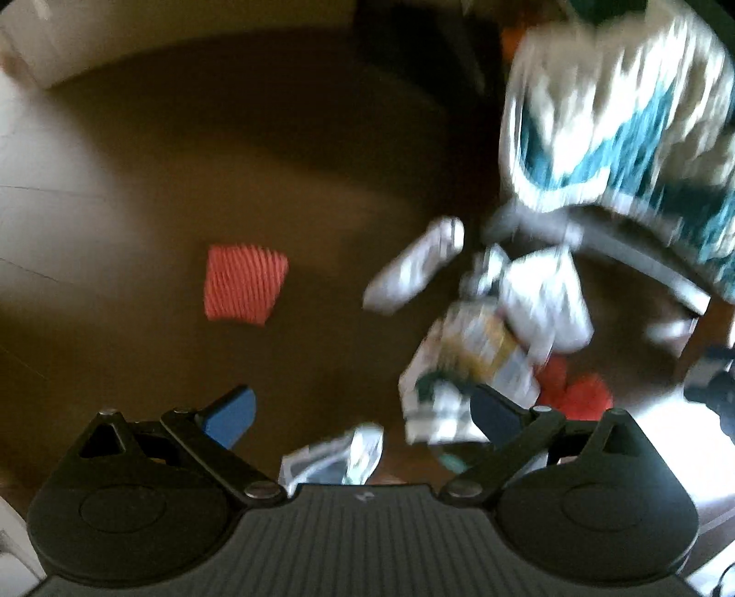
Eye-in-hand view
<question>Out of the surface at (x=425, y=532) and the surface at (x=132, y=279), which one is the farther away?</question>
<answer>surface at (x=132, y=279)</answer>
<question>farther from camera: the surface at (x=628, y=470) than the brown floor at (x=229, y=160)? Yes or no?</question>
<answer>No</answer>
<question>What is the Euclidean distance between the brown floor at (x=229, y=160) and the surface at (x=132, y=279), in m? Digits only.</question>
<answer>0.223</answer>
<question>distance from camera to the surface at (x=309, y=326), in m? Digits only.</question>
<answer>0.417</answer>
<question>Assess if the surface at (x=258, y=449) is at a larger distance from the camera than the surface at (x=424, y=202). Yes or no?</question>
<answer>No</answer>
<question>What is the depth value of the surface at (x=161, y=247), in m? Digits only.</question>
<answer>0.415</answer>
